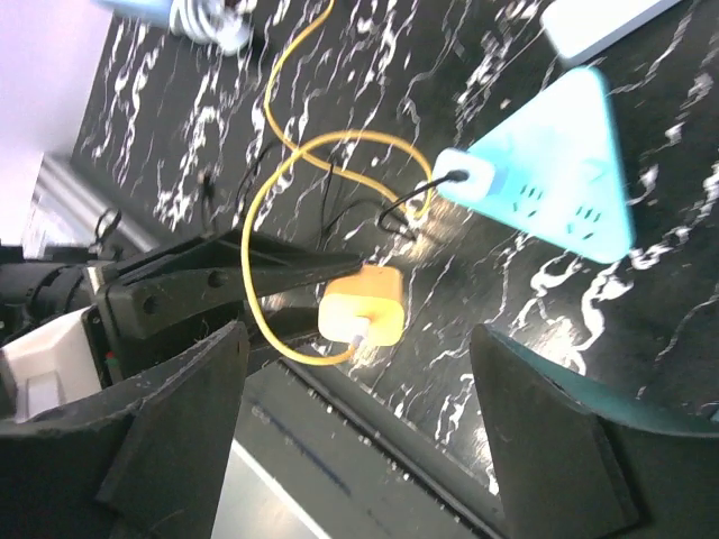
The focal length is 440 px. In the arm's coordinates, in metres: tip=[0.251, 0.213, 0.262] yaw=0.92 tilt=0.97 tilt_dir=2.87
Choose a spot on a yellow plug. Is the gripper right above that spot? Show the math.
Yellow plug: pixel (361, 298)
Spot straight below the gripper: (505, 296)
Error right in the picture ≈ -0.032 m
Error up in the picture ≈ 0.008 m
Picture right, in the arm's axes = (cos(yaw), sin(yaw)) = (cos(0.92), sin(0.92)) = (0.606, 0.796)
Picture up, in the arm's axes = (-sin(yaw), cos(yaw)) = (-0.796, 0.606)
Move = error right · picture right + error up · picture up = -0.032 · (0.606, 0.796) + 0.008 · (-0.796, 0.606) = (-0.026, -0.021) m
New position = tip + move = (0.251, 0.213) + (-0.026, -0.021) = (0.225, 0.192) m
Length of the move = √((-0.026)² + (-0.021)²) = 0.033 m
Lined up (within 0.02 m)? 0.033 ≥ 0.02, so no
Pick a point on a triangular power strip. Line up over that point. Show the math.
Triangular power strip: pixel (545, 168)
Spot straight below the gripper: (505, 296)
Error right in the picture ≈ 0.037 m
Error up in the picture ≈ 0.095 m
Picture right, in the arm's axes = (cos(yaw), sin(yaw)) = (cos(0.92), sin(0.92)) = (0.606, 0.796)
Picture up, in the arm's axes = (-sin(yaw), cos(yaw)) = (-0.796, 0.606)
Move = error right · picture right + error up · picture up = 0.037 · (0.606, 0.796) + 0.095 · (-0.796, 0.606) = (-0.053, 0.087) m
New position = tip + move = (0.251, 0.213) + (-0.053, 0.087) = (0.198, 0.300) m
Length of the move = √((-0.053)² + 0.087²) = 0.102 m
Lined up before the move (within 0.02 m)? 0.102 ≥ 0.02, so no
